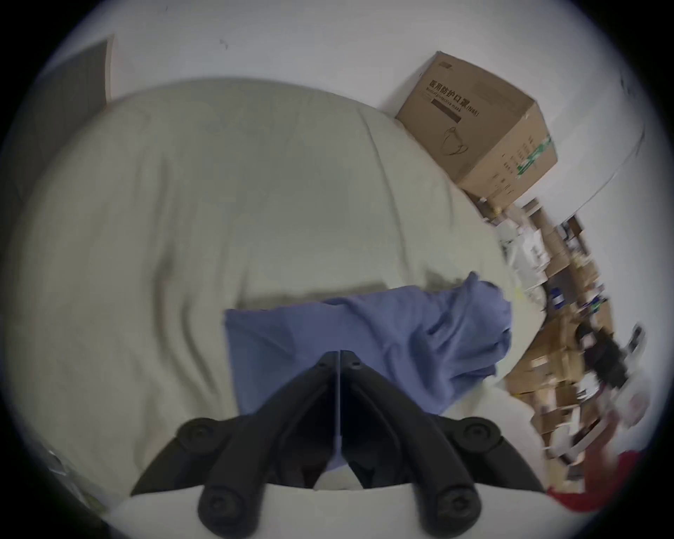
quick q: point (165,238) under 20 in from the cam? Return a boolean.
True
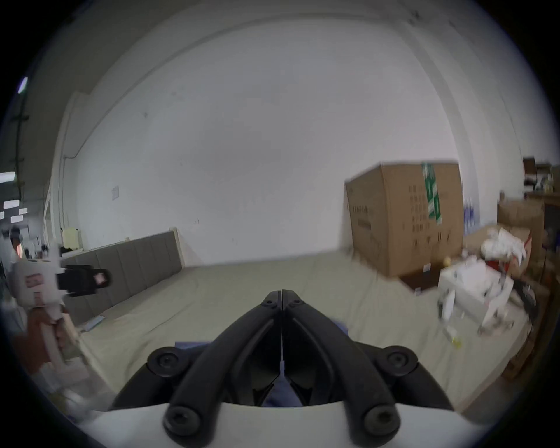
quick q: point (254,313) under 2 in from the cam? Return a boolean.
False
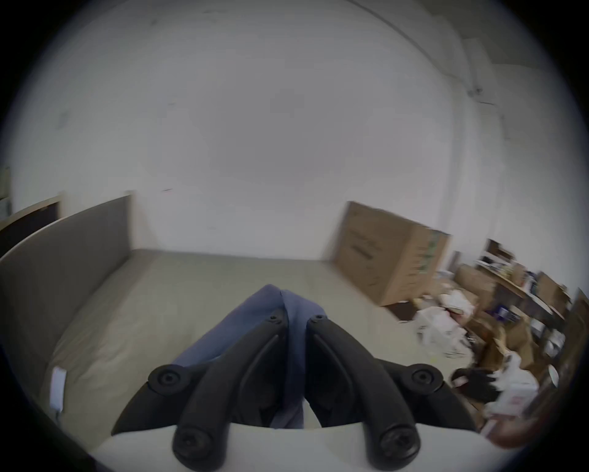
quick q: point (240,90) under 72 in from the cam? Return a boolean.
True
